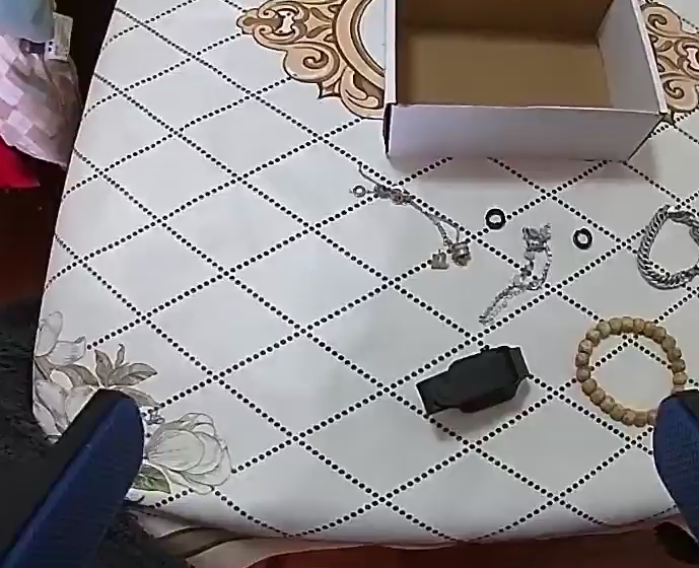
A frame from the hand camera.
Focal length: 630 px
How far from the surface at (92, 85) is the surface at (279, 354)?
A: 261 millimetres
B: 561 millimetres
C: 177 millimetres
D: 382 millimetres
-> A
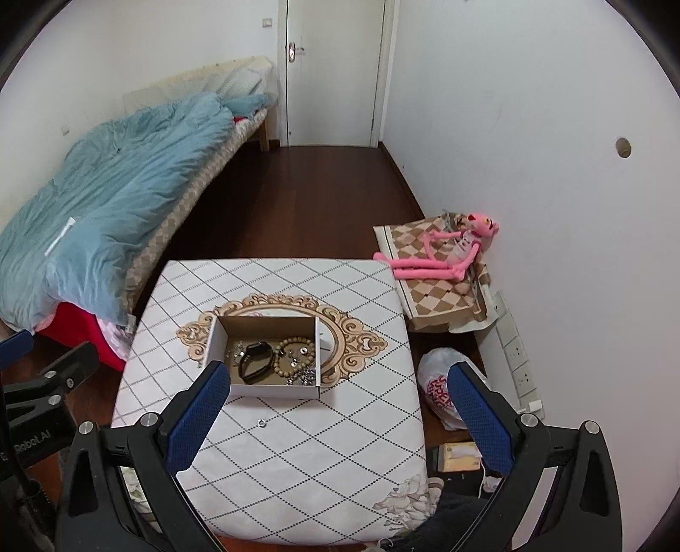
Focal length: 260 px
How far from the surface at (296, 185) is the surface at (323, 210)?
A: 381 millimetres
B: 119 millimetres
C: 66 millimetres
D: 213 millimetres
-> A
